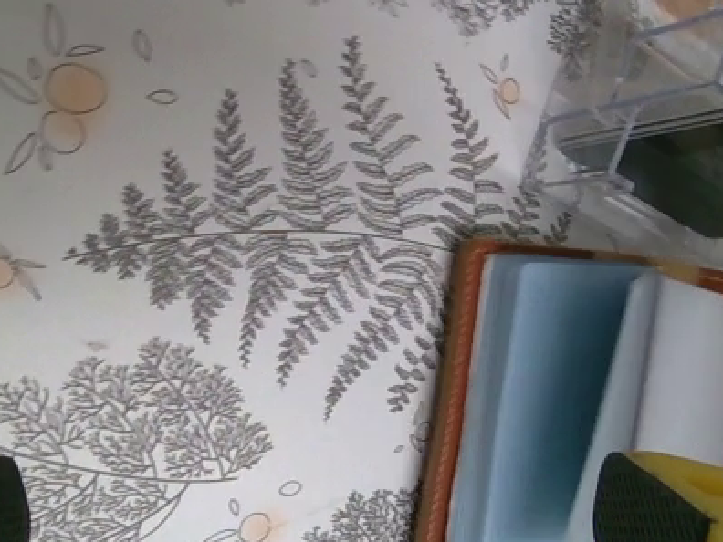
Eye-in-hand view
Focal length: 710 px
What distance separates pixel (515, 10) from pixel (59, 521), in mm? 184 mm
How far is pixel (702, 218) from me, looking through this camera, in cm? 25.4 cm
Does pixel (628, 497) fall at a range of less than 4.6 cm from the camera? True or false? false
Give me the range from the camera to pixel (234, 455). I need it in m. 0.185 m
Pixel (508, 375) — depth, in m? 0.208 m
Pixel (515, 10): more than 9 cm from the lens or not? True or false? true
